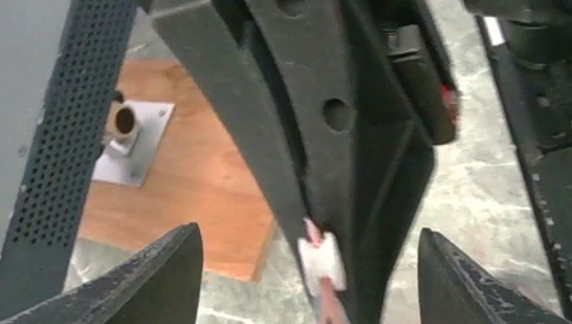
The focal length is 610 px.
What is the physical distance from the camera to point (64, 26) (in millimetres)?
316

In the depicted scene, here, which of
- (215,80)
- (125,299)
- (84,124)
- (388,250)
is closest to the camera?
(125,299)

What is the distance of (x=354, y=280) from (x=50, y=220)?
7.96 inches

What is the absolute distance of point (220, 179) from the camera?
0.61 meters

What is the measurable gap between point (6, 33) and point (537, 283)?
38.1 cm

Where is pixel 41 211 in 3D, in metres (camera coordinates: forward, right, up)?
(0.320, -0.123, -0.025)

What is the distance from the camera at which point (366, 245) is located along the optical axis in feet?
0.61

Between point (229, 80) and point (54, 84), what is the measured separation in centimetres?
17.5

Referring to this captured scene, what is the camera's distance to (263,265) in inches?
21.87

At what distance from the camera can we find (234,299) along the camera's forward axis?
55.5cm

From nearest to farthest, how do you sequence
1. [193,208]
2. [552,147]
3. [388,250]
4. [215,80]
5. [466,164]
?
[215,80], [388,250], [552,147], [466,164], [193,208]

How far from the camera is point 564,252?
0.43 meters

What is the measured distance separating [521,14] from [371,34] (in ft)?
0.93

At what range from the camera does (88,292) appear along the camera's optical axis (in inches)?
3.99

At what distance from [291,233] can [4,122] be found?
0.670 feet

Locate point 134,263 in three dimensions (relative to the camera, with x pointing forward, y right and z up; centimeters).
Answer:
(11.7, -2.8, -1.9)

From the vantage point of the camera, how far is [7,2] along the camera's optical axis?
342 mm

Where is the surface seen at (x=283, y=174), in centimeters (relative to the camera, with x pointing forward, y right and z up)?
(17.9, 0.0, -0.4)

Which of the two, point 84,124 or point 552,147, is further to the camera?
point 552,147

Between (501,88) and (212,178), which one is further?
(212,178)

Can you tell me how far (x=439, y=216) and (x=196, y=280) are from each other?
38.1 centimetres

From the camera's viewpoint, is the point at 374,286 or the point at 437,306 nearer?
the point at 437,306

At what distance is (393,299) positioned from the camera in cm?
47.9
